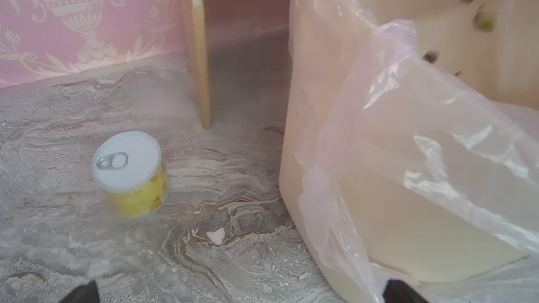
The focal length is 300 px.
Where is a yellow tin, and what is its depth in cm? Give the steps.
Position in the image: (128, 168)
Opposite edges: (97, 183), (164, 166)
Size in pixels = √((164 − 97)² + (183 − 166)²) = 69 px
Actual size ≈ 7.1 cm
Distance from the camera = focal length × actual size / size in pixels = 300 × 7.1 / 69 = 30.9 cm
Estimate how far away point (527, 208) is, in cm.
9.6
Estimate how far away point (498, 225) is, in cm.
10.0
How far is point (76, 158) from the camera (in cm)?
40.2
